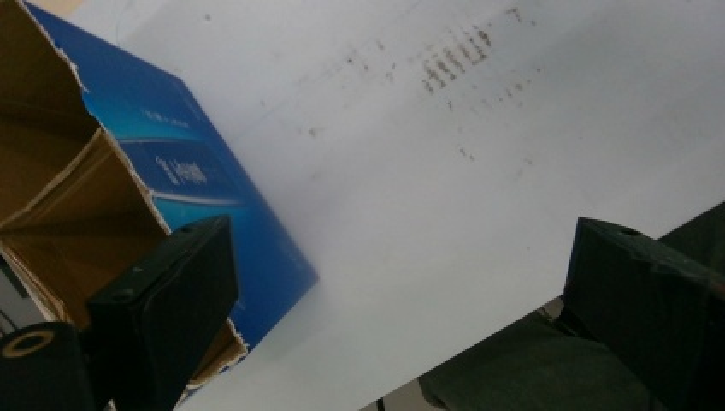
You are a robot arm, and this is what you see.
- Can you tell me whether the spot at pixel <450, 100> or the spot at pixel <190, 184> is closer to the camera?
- the spot at pixel <190, 184>
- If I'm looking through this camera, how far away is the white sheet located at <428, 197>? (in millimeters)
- 353 mm
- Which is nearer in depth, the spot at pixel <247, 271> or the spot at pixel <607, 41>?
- the spot at pixel <247, 271>
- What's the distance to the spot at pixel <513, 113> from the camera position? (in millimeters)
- 339 mm
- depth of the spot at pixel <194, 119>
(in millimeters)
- 337 mm
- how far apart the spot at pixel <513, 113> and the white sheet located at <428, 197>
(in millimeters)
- 109 mm
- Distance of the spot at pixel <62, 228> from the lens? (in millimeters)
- 261 mm
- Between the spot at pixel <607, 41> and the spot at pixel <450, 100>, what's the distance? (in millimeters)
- 145 mm
